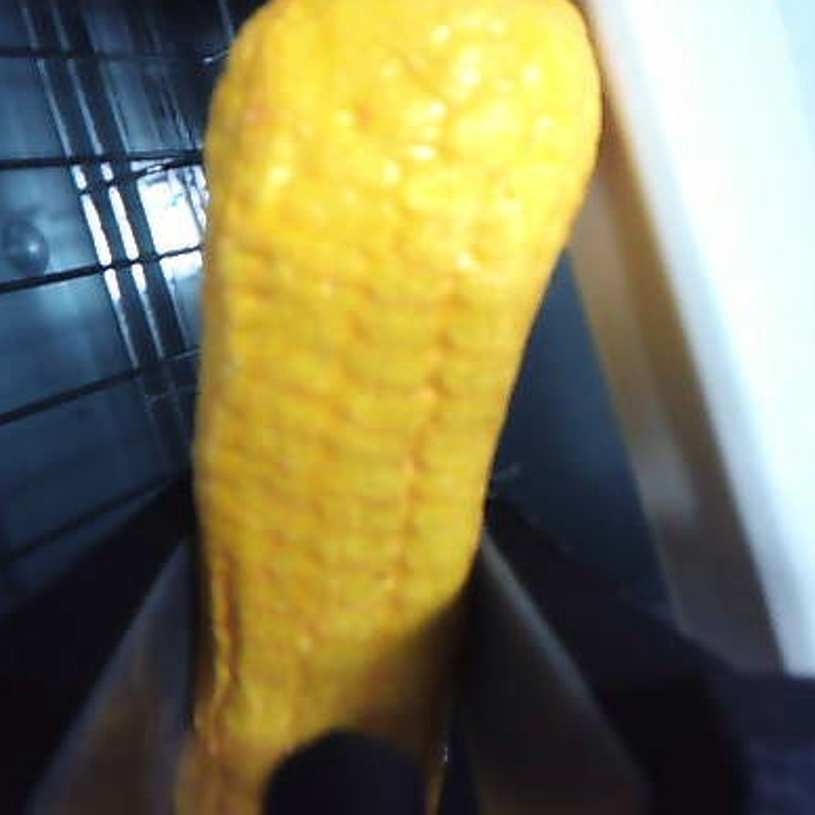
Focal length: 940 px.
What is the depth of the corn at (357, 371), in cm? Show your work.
Actual size ≈ 3.1 cm
Opposite edges: (200, 364), (514, 379)
Size in pixels = √((514 - 200)² + (379 - 364)²) = 314 px
Depth = focal length · actual size / size in pixels = 940 · 3.1 / 314 = 9.3 cm
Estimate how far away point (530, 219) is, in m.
0.085
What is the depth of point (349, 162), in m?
0.082
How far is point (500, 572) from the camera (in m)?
0.100
